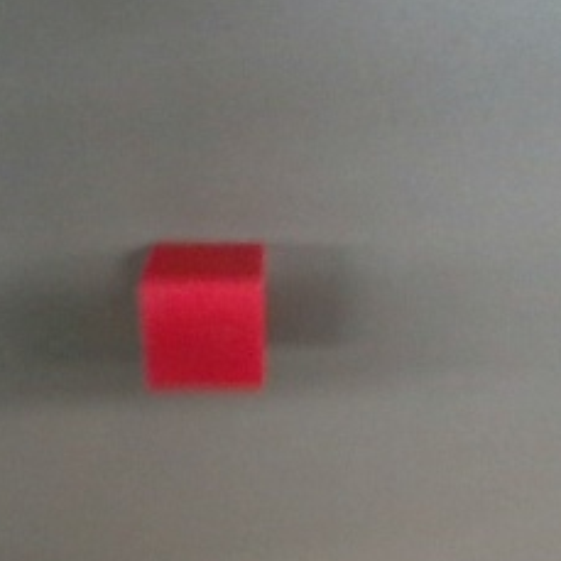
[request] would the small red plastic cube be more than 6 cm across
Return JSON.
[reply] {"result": false}
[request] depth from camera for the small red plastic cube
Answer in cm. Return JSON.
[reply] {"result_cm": 26.8}
